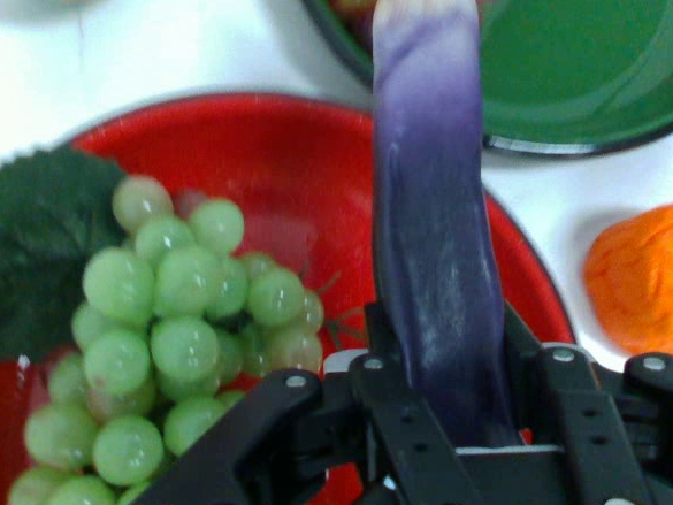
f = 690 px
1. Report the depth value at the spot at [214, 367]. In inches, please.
8.8in
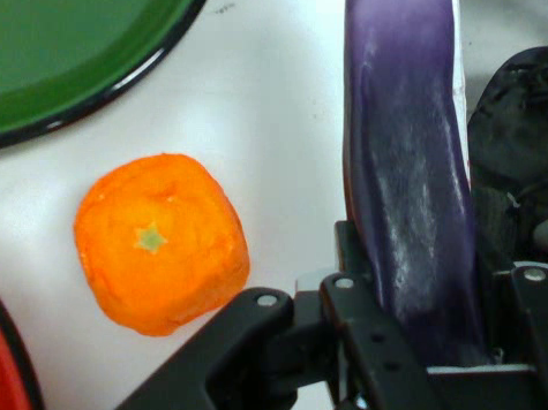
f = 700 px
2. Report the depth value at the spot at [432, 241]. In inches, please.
6.5in
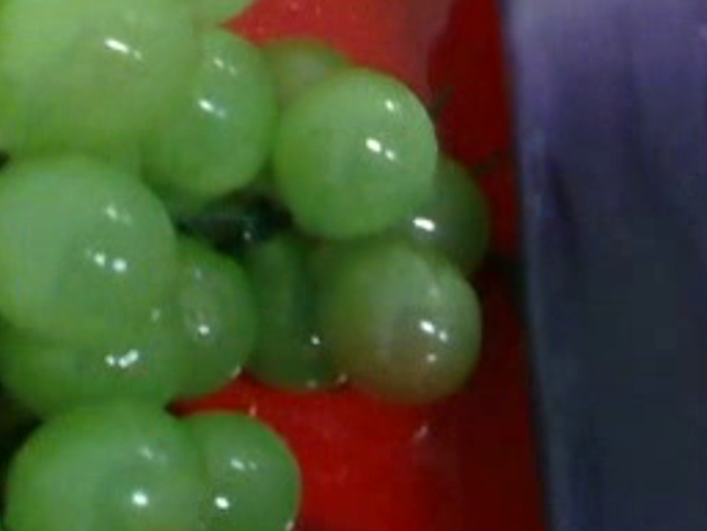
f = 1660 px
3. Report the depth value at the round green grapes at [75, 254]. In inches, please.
6.6in
